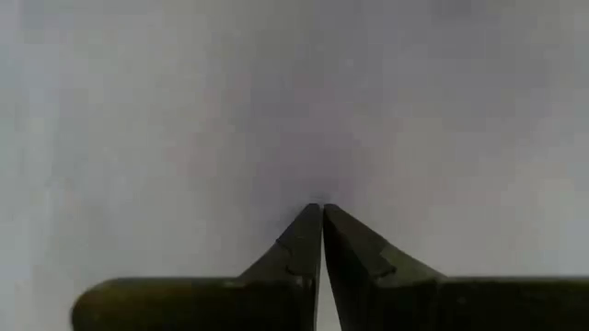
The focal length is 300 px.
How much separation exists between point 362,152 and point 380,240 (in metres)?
0.045

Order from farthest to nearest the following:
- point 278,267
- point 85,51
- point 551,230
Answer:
point 551,230 > point 85,51 > point 278,267

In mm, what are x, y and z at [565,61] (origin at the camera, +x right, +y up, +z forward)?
(109, 44, 120)

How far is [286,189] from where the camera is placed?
111 millimetres

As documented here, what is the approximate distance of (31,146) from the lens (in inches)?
3.99

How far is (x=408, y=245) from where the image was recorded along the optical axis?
116 mm

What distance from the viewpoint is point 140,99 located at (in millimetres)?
104

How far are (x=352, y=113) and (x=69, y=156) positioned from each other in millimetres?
102

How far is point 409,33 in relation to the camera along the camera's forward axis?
113 millimetres

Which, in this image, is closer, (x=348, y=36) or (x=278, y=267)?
(x=278, y=267)

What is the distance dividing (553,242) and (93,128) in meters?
0.184

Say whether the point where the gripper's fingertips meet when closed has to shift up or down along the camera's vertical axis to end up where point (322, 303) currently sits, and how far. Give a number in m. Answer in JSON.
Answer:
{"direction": "down", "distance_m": 0.033}

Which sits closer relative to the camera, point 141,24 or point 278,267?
point 278,267

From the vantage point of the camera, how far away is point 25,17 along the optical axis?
99 millimetres

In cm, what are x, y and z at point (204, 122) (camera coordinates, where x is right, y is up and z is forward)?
(-3.3, 1.6, 10.7)

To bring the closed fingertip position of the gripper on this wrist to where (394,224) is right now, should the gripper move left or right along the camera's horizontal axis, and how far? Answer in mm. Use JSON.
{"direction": "right", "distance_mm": 28}

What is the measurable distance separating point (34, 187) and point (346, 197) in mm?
110

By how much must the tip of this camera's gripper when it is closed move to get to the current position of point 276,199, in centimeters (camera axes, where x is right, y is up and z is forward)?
(-1.8, 0.8, 0.1)

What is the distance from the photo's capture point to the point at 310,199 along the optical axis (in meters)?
0.112

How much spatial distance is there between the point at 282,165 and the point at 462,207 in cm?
7.3

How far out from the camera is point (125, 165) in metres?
0.105

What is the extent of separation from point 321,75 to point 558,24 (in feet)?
0.325

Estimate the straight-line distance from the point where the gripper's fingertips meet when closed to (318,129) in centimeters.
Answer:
3.4

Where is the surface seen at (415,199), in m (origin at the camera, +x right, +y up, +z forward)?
(0.046, -0.012, 0.116)

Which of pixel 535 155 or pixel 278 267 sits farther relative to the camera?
pixel 535 155

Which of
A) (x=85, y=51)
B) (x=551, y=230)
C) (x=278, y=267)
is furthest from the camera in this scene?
(x=551, y=230)

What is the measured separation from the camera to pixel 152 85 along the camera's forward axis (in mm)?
104
